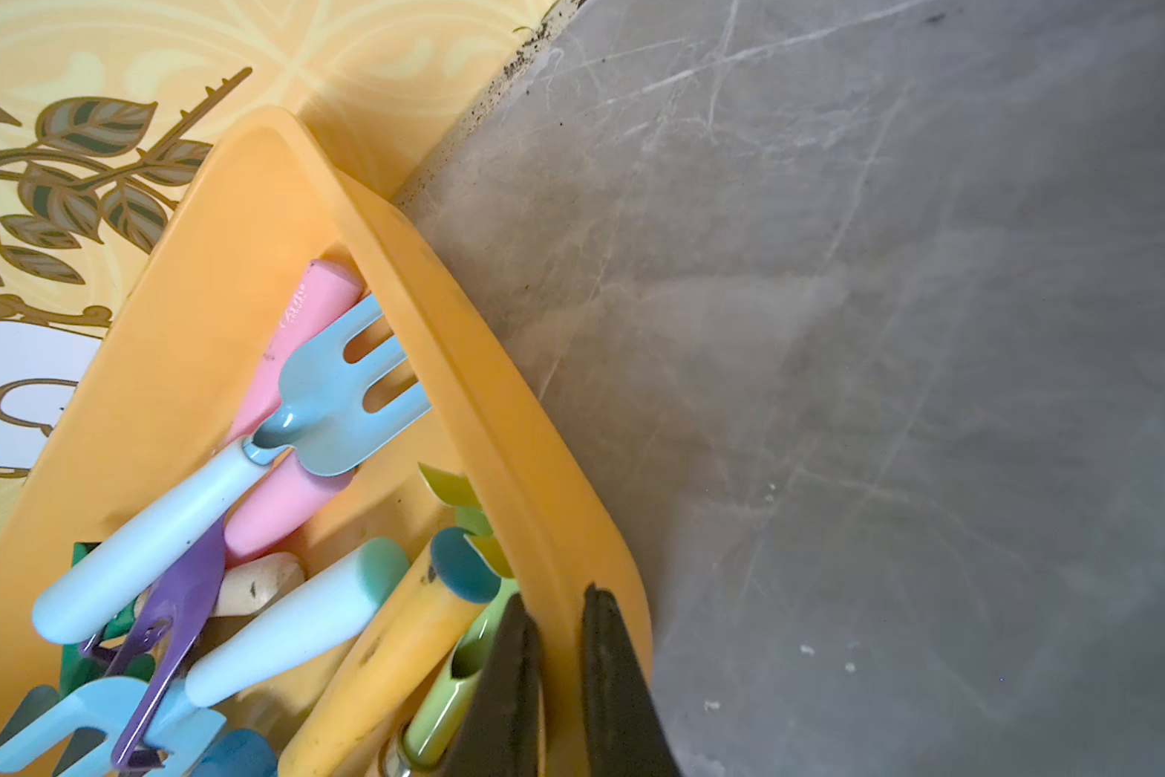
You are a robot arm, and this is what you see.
**Question:** If the pink handle located at <286, 500> got shoved away from the smooth cylindrical handle located at <102, 583>, would it move to the right from the camera's view? Format: JSON
**Answer:** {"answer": "yes"}

**Question:** If you average the pixel positions of the pink handle located at <286, 500> and the smooth cylindrical handle located at <102, 583>, is the result to the right or left of the smooth cylindrical handle located at <102, 583>? Format: JSON
**Answer:** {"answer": "right"}

